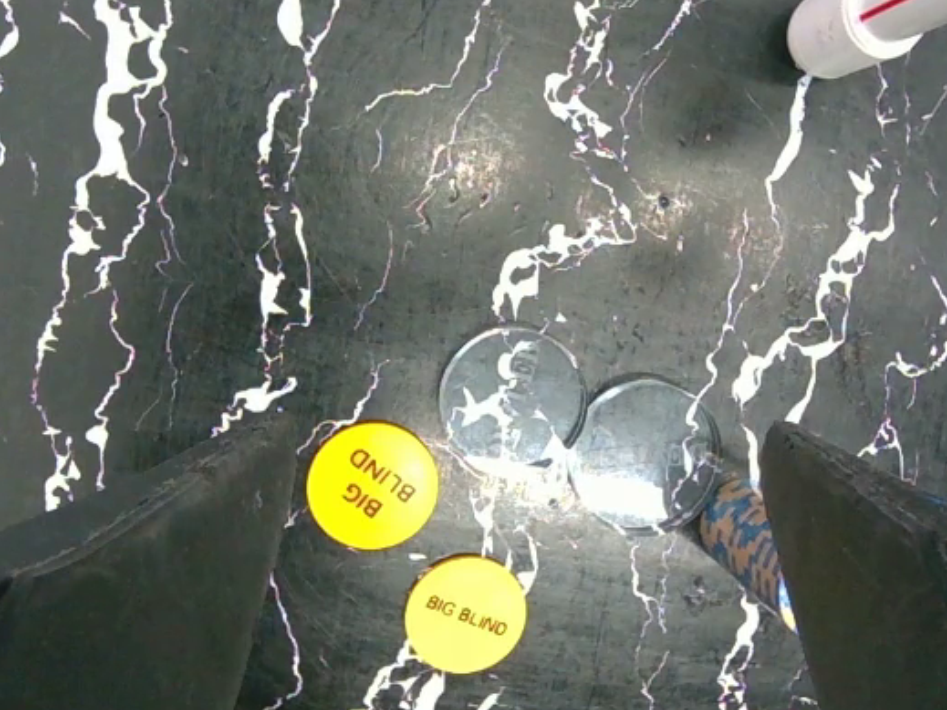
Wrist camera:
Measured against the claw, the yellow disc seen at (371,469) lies left.
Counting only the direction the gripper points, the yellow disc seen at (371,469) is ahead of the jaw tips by 7 centimeters.
